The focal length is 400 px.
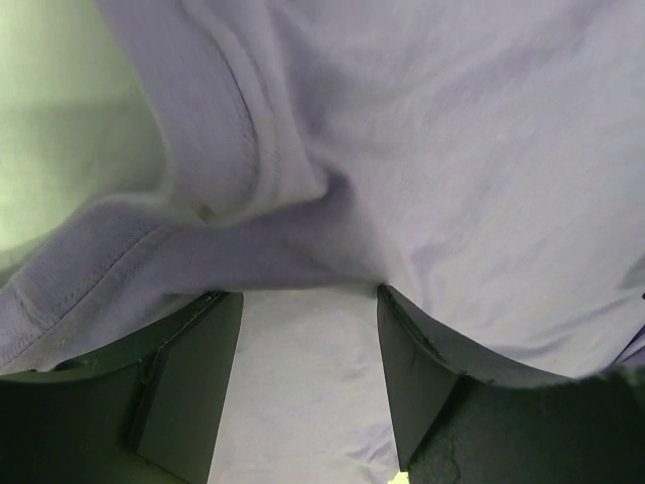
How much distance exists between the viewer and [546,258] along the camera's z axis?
0.804ft

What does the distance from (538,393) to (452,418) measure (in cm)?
2.5

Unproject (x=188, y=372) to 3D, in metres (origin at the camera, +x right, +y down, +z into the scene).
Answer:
(-0.032, 0.031, 0.096)

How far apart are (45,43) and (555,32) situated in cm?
17.4

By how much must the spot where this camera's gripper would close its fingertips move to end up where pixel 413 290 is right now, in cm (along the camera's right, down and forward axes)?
(5.0, 0.4, 4.2)

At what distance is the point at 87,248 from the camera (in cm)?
12.0

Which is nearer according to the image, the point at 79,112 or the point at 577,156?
the point at 79,112

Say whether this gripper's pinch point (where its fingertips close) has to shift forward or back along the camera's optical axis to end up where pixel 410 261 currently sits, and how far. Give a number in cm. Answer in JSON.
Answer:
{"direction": "forward", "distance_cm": 3.1}

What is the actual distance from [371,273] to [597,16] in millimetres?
135

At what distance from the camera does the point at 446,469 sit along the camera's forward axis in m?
0.071

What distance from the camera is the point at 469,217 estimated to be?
0.622ft

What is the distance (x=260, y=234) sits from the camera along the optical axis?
0.142 metres

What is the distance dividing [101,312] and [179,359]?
5.6 centimetres

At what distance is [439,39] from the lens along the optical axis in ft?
0.447

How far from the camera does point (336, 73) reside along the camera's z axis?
125 mm

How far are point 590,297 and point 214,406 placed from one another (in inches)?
12.00

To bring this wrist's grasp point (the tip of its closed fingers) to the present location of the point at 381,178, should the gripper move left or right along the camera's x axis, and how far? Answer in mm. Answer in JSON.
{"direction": "right", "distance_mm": 29}

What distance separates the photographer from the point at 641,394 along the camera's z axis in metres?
0.031

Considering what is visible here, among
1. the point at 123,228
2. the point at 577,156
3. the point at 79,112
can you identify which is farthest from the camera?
the point at 577,156

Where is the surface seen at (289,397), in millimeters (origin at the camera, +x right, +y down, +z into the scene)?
(-16, 78, 204)

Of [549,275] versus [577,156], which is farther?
[549,275]

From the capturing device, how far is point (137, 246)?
127 millimetres

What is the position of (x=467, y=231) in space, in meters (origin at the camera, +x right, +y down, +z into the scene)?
(0.072, -0.007, 0.193)

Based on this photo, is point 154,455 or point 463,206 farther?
point 463,206

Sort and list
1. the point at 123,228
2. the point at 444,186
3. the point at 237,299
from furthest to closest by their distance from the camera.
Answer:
the point at 444,186 > the point at 237,299 > the point at 123,228

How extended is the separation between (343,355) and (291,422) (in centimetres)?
5.1

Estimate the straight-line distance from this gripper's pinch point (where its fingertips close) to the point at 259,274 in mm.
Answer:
19
